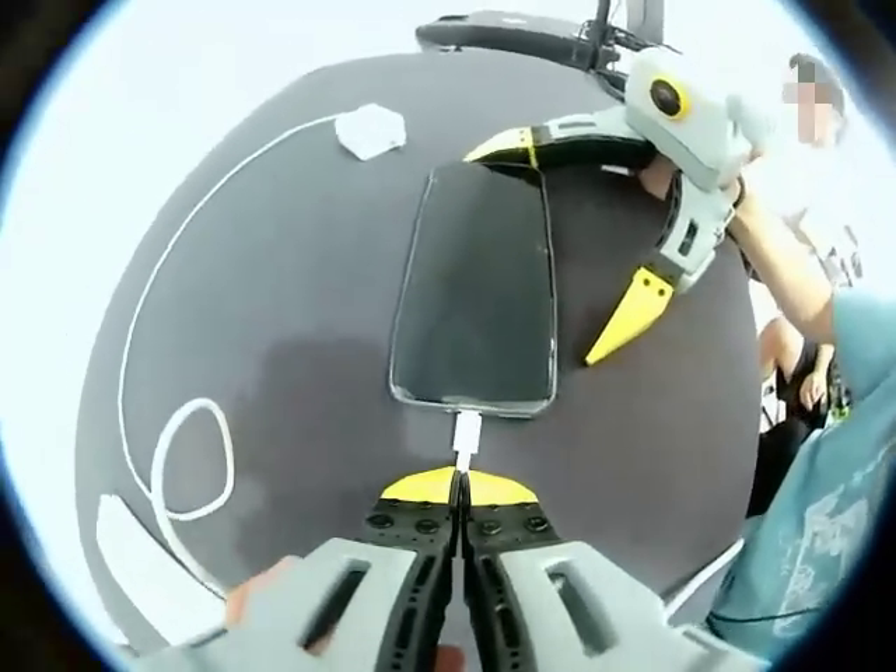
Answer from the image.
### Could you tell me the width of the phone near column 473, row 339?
7.7 centimetres

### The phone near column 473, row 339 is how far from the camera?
13.6 centimetres

